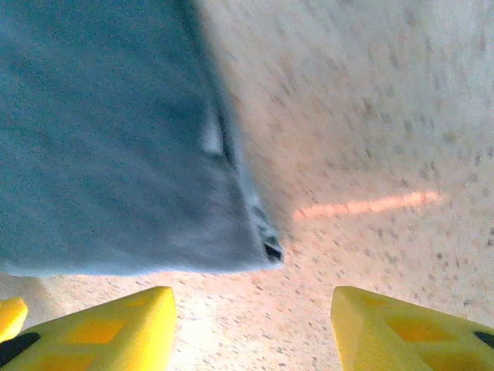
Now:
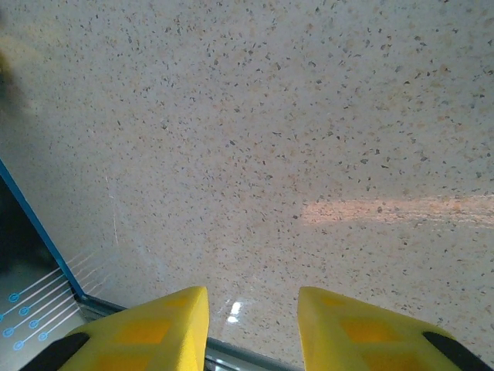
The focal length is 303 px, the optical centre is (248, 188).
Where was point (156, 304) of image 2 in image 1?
on the gripper
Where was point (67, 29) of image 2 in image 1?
out of view
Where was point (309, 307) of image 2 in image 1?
on the gripper
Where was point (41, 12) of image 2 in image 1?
out of view
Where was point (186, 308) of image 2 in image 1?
on the gripper
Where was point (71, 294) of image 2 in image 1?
out of view
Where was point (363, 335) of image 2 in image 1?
on the gripper
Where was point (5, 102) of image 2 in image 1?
out of view
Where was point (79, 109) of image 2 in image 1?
out of view
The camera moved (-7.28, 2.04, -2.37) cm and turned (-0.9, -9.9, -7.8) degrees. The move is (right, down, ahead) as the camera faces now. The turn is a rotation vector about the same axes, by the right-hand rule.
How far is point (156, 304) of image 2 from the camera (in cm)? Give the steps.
Same point in image 1: it moves with the camera, so can't triangulate
Estimated depth ≈ 7.7 cm
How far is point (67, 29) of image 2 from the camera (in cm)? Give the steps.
Same point in image 1: out of view, so can't triangulate
Estimated depth ≈ 27.3 cm
